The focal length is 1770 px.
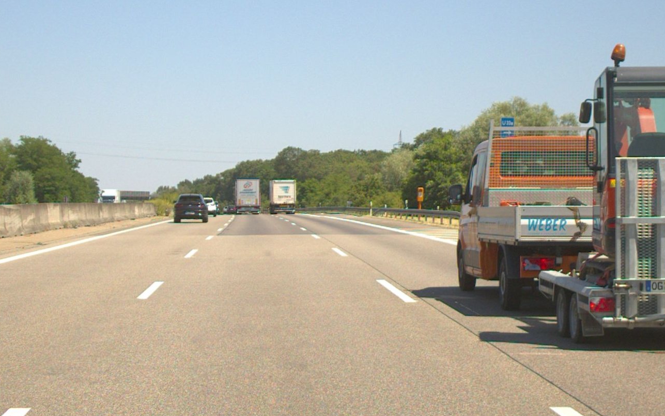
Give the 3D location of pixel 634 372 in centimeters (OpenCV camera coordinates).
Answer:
(258, 139, 1519)

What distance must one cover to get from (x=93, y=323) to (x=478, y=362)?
5.56 m

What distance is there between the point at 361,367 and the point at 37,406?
3.85m

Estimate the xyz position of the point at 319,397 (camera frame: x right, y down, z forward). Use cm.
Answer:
(-10, 139, 1304)

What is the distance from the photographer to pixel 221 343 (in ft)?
57.5

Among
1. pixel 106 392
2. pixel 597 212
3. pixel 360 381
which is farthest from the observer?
pixel 597 212

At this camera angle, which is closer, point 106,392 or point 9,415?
point 9,415

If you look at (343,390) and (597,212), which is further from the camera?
(597,212)

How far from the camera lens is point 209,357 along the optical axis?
1618cm

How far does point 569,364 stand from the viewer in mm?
15697

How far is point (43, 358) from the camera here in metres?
16.0

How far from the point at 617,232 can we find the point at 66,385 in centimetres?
839

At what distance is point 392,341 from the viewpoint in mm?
17974

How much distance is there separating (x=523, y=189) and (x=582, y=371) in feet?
26.3

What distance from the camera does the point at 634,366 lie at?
15722mm

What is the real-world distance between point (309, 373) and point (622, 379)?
2.57m

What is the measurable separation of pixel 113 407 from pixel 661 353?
256 inches

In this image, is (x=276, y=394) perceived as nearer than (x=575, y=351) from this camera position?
Yes

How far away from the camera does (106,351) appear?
16.6 metres

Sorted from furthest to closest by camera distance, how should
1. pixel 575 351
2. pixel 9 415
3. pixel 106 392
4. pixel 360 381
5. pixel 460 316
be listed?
pixel 460 316 > pixel 575 351 > pixel 360 381 > pixel 106 392 > pixel 9 415

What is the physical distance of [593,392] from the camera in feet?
44.3

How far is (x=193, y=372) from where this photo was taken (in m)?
14.8

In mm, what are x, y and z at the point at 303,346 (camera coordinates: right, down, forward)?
(-281, 1340, 17183)
